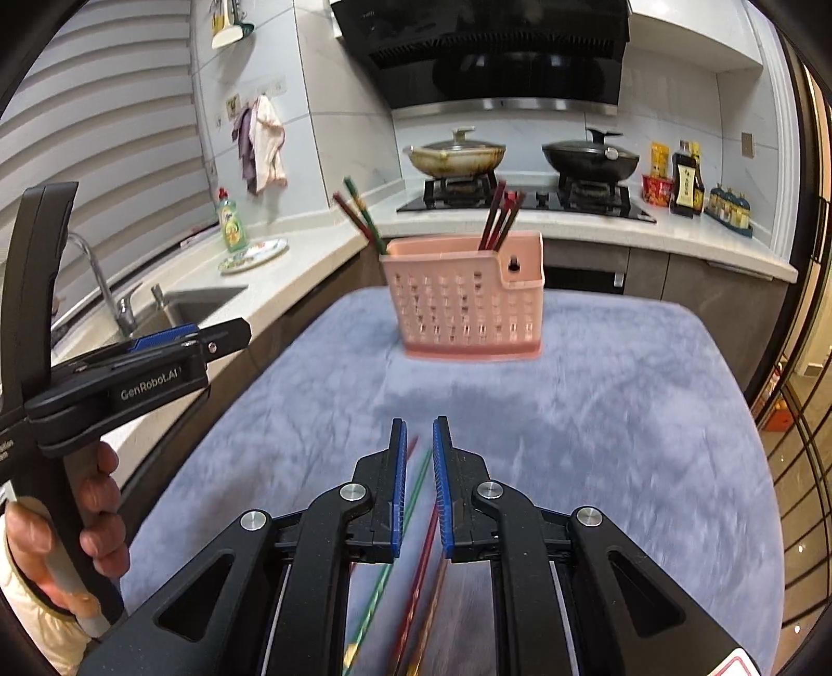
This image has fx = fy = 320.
width of the pink holder at (x=463, y=301) - 17.8 centimetres
viewer distance to the black pan at (x=593, y=160) - 67.9 centimetres
the pink holder at (x=463, y=301) distance from the red-tipped chopstick at (x=501, y=186) - 14.0 centimetres
